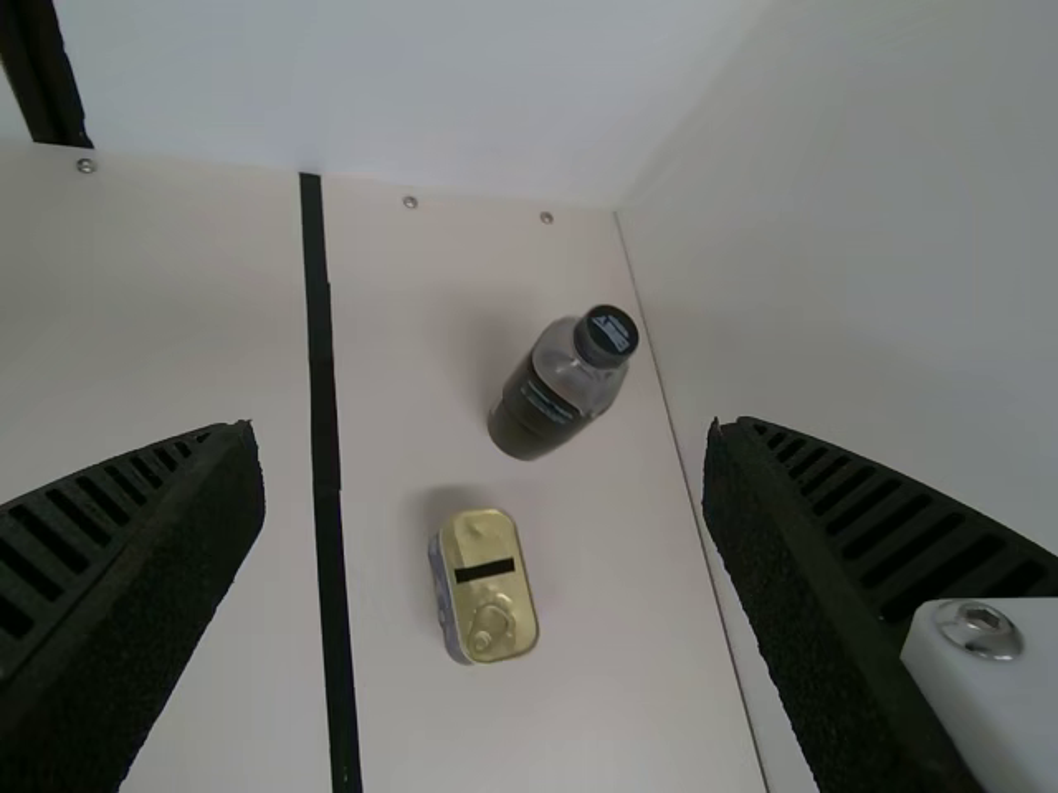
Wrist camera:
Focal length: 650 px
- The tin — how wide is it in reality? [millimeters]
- 62 millimeters
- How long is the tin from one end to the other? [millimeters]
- 100 millimeters
